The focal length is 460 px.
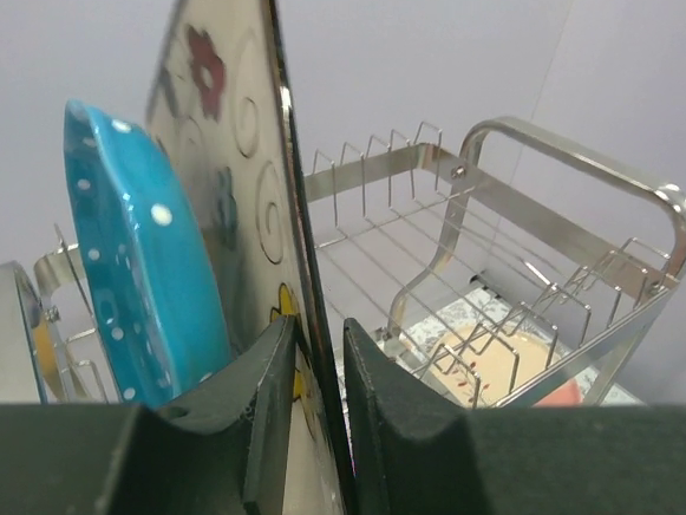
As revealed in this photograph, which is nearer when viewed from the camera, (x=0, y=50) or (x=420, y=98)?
(x=0, y=50)

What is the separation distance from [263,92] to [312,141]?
37.6 cm

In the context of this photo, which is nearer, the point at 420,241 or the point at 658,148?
the point at 658,148

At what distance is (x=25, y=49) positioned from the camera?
305 millimetres

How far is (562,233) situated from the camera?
0.375 metres

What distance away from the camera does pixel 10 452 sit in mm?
30

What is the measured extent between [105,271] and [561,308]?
73.1 cm

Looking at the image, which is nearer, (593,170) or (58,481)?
(58,481)

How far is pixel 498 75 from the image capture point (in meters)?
0.617

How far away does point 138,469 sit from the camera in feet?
0.102

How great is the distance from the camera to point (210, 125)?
0.549 feet

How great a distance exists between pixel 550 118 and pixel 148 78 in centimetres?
56.6

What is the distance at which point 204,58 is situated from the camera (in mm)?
158

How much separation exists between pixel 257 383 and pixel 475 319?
2.432 ft

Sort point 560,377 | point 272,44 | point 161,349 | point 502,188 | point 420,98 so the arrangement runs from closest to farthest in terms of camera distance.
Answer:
point 272,44 → point 161,349 → point 560,377 → point 502,188 → point 420,98

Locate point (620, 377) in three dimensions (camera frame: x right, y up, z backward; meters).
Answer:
(0.429, -0.186, -0.725)

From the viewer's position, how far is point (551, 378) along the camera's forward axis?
0.252 m

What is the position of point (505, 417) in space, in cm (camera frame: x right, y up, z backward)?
(1.2, -1.1, -3.3)

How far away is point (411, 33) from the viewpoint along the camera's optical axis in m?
0.497

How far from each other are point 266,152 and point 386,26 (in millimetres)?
404

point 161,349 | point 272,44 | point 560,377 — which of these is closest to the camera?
point 272,44

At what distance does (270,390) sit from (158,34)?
0.351 m

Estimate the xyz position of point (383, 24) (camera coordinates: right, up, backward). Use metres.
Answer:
(0.040, 0.233, -0.470)
